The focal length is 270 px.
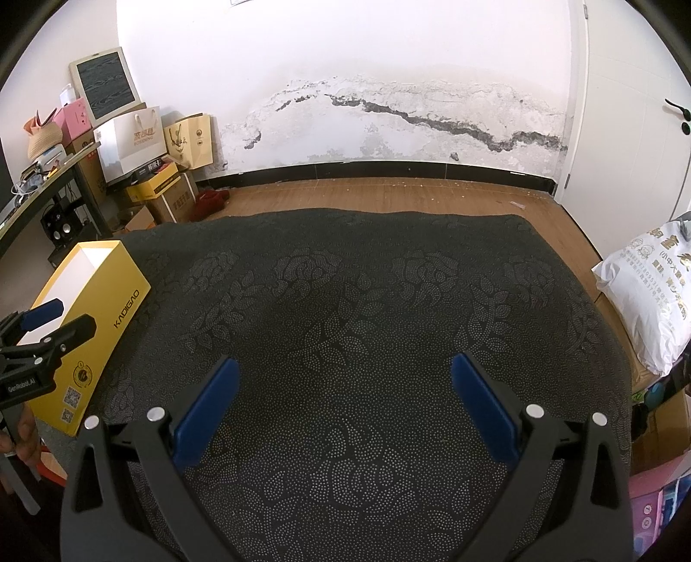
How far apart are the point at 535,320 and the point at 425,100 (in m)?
1.372

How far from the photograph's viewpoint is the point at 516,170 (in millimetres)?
1320

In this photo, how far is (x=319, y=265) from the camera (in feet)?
1.198

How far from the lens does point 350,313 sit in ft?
1.004

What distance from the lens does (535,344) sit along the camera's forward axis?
0.247 meters

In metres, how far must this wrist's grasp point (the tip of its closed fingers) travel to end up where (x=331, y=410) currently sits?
0.131

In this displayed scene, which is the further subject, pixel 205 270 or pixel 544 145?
pixel 544 145

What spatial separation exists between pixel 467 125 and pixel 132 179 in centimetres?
182.4

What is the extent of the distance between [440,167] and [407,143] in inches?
9.94

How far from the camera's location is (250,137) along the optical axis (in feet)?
4.482

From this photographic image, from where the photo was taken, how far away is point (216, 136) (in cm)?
135.0

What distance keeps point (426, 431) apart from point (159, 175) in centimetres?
154.8

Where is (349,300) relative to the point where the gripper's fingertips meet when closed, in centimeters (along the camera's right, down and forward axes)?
(0.1, -1.6, 18.9)

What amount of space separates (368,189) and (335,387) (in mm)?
1334

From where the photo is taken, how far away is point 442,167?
4.612ft

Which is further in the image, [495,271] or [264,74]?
[264,74]

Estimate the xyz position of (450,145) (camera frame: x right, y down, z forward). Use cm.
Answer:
(60.1, -81.1, 130.6)

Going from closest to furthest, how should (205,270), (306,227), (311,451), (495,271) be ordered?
(311,451), (495,271), (205,270), (306,227)

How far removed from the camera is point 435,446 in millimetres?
194

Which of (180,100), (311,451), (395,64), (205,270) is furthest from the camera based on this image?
(180,100)

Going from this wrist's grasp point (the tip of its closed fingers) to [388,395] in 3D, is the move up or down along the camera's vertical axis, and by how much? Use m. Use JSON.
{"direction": "down", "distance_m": 0.071}

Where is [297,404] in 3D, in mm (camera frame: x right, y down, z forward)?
(-49, 117, 235)

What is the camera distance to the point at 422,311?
29.9 cm

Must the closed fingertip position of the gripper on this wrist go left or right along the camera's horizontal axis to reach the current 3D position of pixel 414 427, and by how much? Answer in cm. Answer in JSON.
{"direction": "right", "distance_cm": 5.9}

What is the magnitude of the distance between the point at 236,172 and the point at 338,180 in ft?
2.320

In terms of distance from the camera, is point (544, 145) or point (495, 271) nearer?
point (495, 271)

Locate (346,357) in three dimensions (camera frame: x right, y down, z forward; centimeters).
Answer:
(-0.2, 7.6, 26.7)
